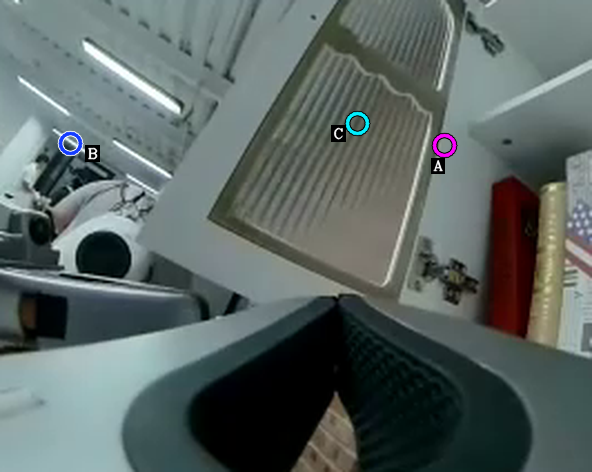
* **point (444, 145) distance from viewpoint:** 40.8 centimeters
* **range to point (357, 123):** 37.0 centimeters
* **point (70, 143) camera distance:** 521.3 centimeters
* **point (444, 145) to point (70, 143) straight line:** 646.1 centimeters
